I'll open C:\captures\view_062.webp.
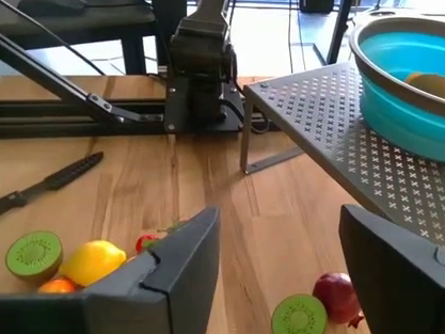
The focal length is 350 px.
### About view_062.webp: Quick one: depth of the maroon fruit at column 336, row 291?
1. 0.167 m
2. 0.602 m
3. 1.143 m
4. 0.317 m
4.

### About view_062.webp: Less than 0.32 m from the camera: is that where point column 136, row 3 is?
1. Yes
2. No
2.

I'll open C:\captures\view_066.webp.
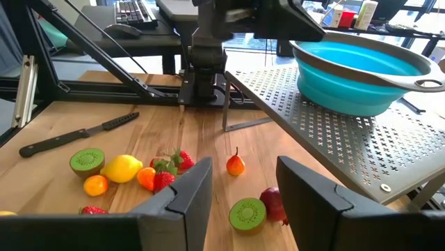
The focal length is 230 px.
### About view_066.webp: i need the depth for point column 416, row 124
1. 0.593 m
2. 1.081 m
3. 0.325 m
3.

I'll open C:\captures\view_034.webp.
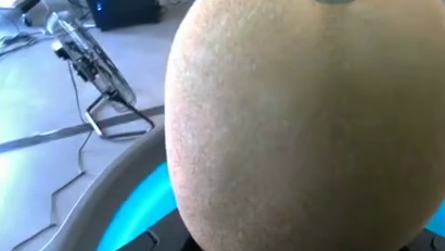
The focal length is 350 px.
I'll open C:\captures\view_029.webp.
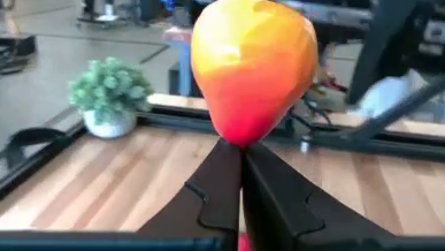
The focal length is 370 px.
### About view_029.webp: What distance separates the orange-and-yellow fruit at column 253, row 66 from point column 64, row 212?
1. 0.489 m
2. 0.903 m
1.

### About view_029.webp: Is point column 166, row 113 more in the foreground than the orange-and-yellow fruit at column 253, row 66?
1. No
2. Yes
1.

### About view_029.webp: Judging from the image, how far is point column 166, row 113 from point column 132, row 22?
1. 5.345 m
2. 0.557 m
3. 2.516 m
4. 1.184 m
1.

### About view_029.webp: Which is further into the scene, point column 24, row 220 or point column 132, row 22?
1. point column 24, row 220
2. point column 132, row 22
2.

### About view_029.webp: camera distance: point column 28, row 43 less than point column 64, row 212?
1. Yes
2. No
2.

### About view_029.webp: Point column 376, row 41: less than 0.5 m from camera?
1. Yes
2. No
1.

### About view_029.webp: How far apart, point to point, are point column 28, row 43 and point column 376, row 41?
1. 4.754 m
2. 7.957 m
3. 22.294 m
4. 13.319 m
1.

